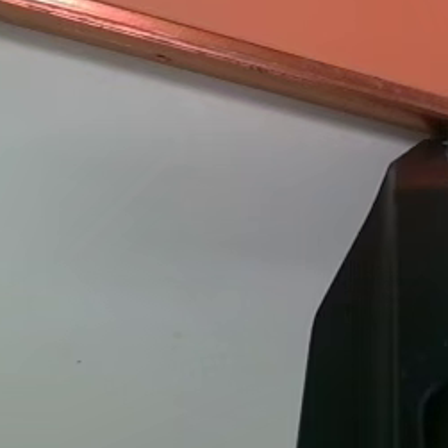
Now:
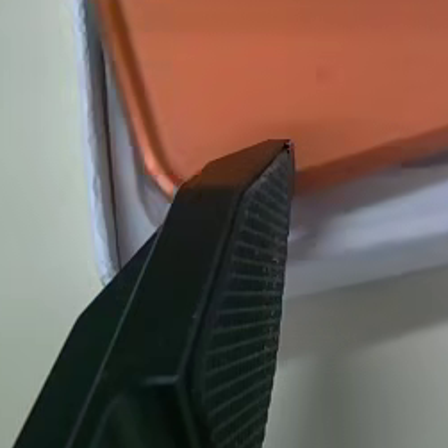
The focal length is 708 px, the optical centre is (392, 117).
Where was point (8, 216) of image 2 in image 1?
out of view
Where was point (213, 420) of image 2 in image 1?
on the gripper
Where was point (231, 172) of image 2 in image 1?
on the gripper
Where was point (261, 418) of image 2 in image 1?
on the gripper
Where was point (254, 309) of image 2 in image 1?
on the gripper
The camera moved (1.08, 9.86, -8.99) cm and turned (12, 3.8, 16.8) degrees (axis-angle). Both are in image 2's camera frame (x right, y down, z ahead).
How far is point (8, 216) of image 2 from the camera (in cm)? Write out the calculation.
Same point in image 1: out of view, so can't triangulate
Estimated depth ≈ 11.5 cm
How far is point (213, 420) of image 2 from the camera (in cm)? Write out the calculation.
Same point in image 1: it moves with the camera, so can't triangulate
Estimated depth ≈ 6.1 cm
